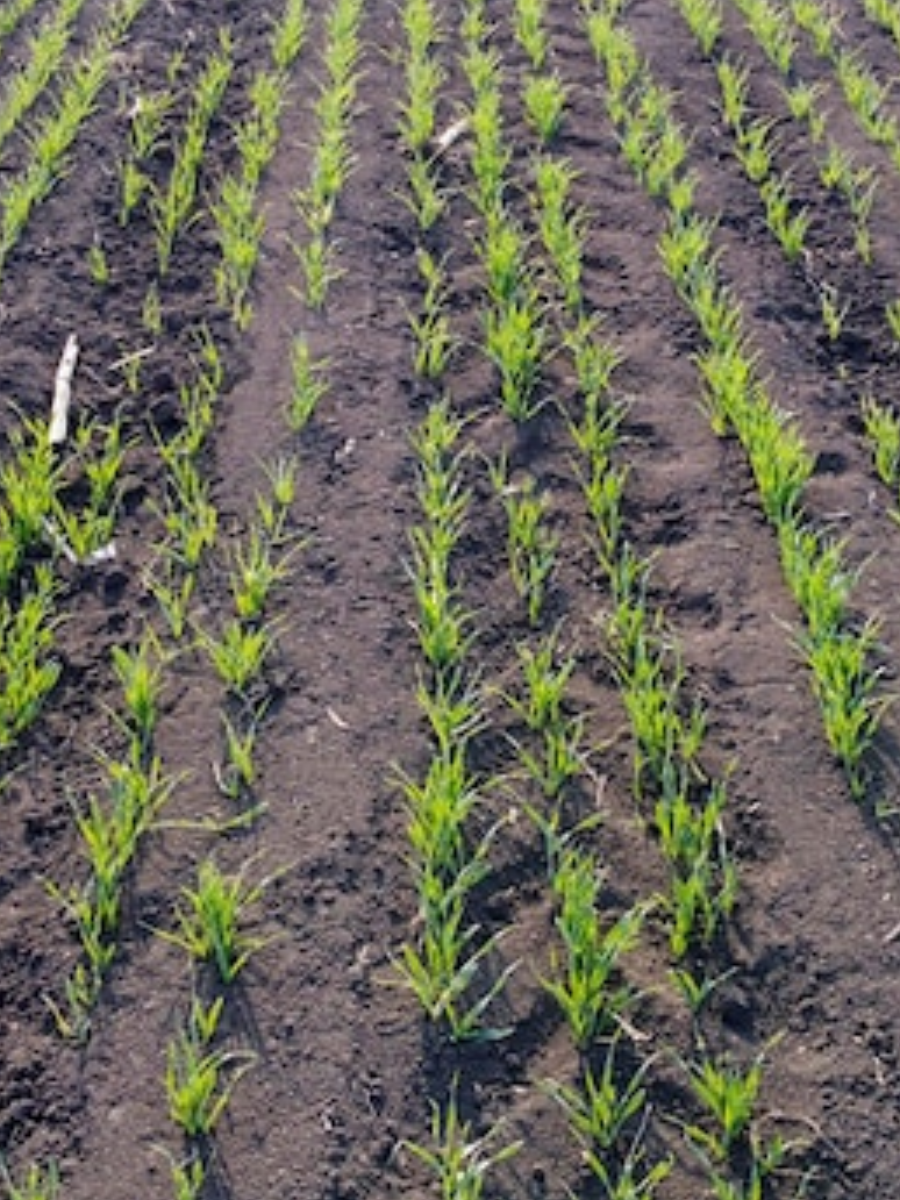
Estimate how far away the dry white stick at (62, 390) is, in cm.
474.4
